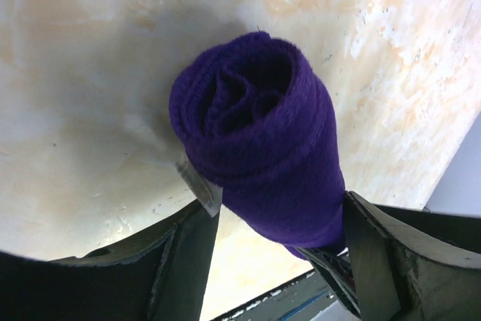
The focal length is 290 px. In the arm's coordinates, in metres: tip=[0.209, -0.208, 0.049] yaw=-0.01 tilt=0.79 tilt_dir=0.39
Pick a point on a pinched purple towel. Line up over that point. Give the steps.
Pinched purple towel: at (252, 112)
Where the gripper would land: (233, 164)
Offset right in the image ≈ -0.015 m (as if seen from straight overhead; perspective puts the point's pixel right of the landing spot)
Offset up in the image ≈ 0.053 m
Image right, in the arm's axes = (cos(yaw), sin(yaw)) = (cos(-0.01), sin(-0.01)) = (1.000, -0.010)
Image up, in the arm's axes = (-sin(yaw), cos(yaw)) = (0.010, 1.000)
Move = offset right * image right + offset up * image up = -0.015 * (1.000, -0.010) + 0.053 * (0.010, 1.000) = (-0.014, 0.053) m
New position = tip + move = (0.209, -0.208) + (-0.014, 0.053) = (0.195, -0.155) m
Length of the move = sqrt((-0.014)^2 + 0.053^2) = 0.055 m
Lined up before the move (within 0.02 m)? 0.055 >= 0.02, so no
